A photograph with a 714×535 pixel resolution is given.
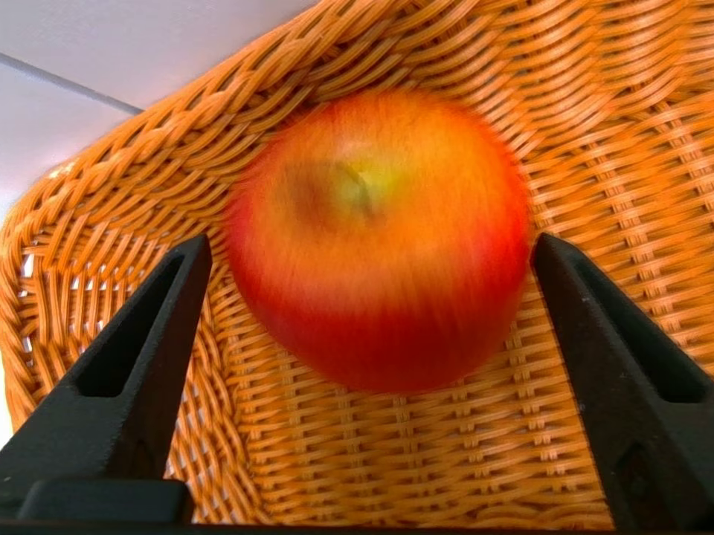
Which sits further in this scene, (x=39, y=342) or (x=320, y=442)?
(x=320, y=442)

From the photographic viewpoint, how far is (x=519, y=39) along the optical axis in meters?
0.134

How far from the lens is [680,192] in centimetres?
15.9

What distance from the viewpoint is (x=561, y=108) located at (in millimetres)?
160

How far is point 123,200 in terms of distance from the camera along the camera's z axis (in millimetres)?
166

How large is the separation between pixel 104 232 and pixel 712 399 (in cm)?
18.6

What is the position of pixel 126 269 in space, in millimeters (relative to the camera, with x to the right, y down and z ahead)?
(-97, 1, 197)

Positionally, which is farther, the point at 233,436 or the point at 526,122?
the point at 233,436

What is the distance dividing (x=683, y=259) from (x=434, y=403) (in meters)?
0.096

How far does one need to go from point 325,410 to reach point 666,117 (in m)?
0.162

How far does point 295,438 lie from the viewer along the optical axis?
205 mm

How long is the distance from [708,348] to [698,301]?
0.58 inches

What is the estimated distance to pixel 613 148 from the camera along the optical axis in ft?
0.546

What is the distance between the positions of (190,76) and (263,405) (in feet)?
0.454

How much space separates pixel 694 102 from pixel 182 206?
0.580 feet

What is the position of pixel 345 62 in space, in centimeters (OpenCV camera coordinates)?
(-0.3, -5.6, 13.1)

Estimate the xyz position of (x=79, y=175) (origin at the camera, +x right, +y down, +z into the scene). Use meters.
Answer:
(-0.094, -0.031, 0.157)

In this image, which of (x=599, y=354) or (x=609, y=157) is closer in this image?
(x=599, y=354)

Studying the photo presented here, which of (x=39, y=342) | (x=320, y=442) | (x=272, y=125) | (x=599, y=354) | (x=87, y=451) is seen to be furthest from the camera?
(x=320, y=442)

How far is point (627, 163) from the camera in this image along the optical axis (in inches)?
6.49

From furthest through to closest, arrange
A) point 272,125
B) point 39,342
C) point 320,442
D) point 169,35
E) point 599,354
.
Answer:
point 320,442 → point 39,342 → point 272,125 → point 169,35 → point 599,354

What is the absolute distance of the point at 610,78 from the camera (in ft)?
0.497

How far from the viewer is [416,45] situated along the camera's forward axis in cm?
13.1
